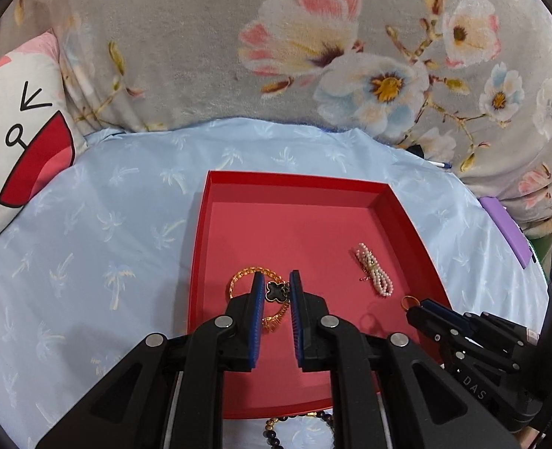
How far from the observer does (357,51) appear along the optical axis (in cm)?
27.0

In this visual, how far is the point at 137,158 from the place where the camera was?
297 mm

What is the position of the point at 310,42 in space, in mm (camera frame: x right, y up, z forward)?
(52, 275, 264)

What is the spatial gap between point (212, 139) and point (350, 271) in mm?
290

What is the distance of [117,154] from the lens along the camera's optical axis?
0.299 m

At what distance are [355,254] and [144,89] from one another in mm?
428

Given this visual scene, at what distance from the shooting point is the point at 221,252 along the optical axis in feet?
0.777

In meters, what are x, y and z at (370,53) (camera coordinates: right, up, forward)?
(0.153, 0.274, 0.269)

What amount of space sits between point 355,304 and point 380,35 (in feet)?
1.266

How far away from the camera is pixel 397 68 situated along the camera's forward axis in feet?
0.929

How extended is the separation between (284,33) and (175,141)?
24.7 centimetres

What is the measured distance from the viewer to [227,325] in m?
0.075

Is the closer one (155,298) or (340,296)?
(155,298)

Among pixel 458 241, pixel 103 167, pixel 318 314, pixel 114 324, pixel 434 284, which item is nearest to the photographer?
pixel 318 314

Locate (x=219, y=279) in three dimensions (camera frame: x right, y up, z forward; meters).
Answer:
(-0.055, -0.054, 0.216)

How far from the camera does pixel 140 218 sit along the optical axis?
241 mm

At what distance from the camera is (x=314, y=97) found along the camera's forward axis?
0.356 meters

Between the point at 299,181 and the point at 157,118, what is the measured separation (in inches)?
12.09

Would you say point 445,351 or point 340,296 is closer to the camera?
point 445,351

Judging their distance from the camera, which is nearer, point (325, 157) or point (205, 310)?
point (205, 310)

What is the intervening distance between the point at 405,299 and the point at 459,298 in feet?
0.363

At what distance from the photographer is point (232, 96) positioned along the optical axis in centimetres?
34.8

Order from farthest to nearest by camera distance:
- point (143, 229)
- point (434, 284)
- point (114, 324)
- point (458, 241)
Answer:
point (458, 241)
point (143, 229)
point (434, 284)
point (114, 324)
